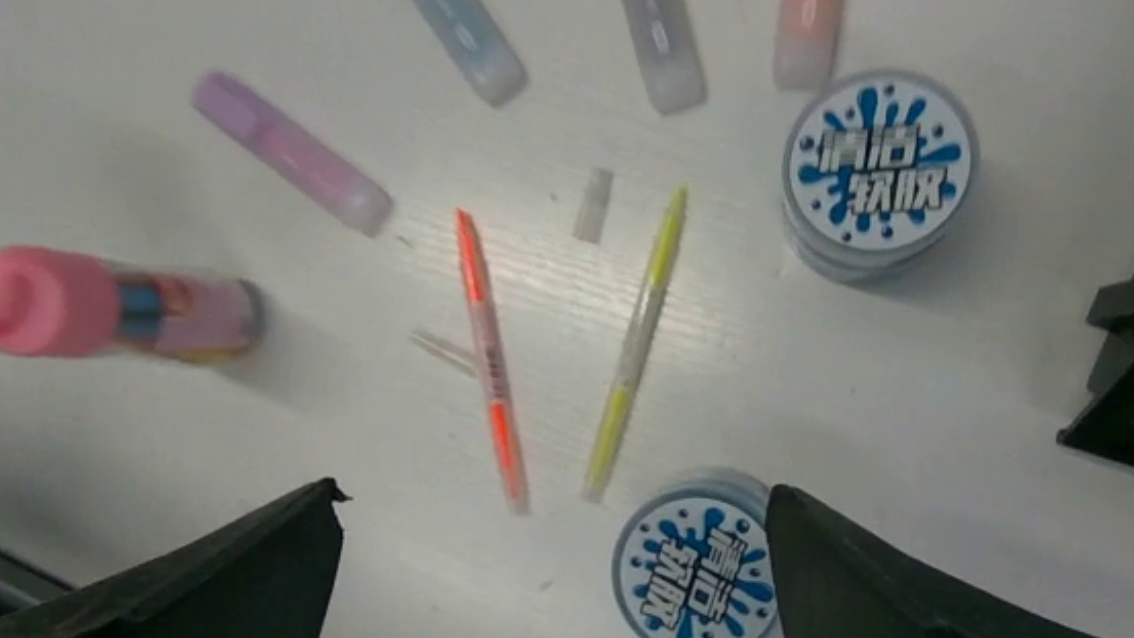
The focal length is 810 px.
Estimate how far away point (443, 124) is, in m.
0.38
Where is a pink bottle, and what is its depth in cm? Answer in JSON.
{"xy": [103, 308], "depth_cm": 31.0}
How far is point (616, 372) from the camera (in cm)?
36.1
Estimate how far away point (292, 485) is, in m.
0.41
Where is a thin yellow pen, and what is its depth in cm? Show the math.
Location: (636, 347)
Edges: (589, 498), (685, 189)
Span in the image = sqrt((685 - 589)^2 + (498 - 189)^2) = 324 px
Actual span ≈ 14.4 cm
Depth = focal length * actual span / span in the image = 810 * 14.4 / 324 = 36.0 cm
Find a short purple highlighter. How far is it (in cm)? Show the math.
Location: (292, 150)
Edges: (201, 82), (385, 223)
Span in the image = sqrt((385 - 201)^2 + (223 - 82)^2) = 232 px
Actual span ≈ 11.8 cm
Depth = focal length * actual span / span in the image = 810 * 11.8 / 232 = 41.2 cm
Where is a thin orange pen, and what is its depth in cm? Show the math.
Location: (487, 355)
Edges: (462, 209), (518, 514)
Span in the image = sqrt((518 - 462)^2 + (514 - 209)^2) = 310 px
Actual span ≈ 14.4 cm
Depth = focal length * actual span / span in the image = 810 * 14.4 / 310 = 37.6 cm
